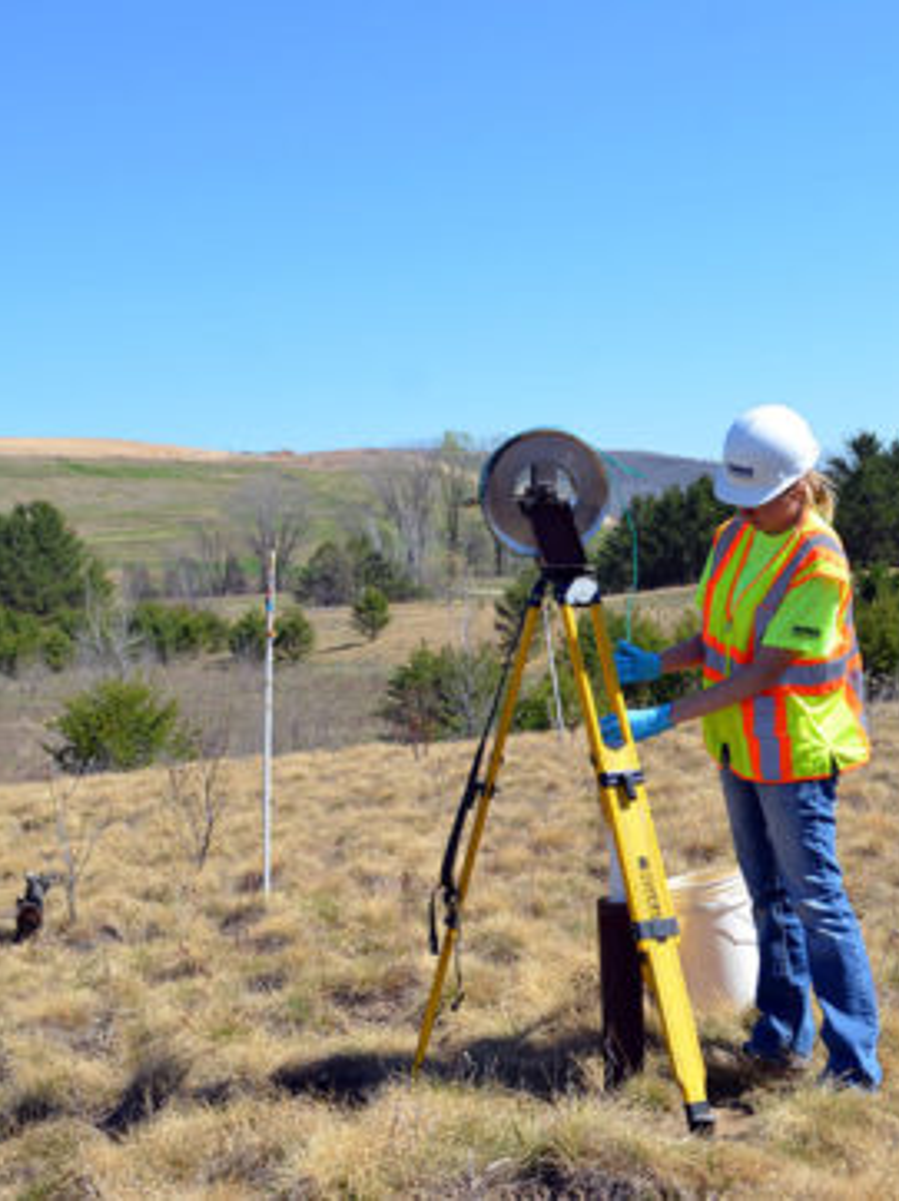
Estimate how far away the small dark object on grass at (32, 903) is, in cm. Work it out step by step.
Edge pixels: (36, 872), (25, 941)
Actual span ~ 34.6 cm
Span in the image = sqrt((36 - 25)**2 + (941 - 872)**2) = 70 px
Focal length ~ 1170 px
Depth = focal length * actual span / span in the image = 1170 * 34.6 / 70 = 578.3 cm
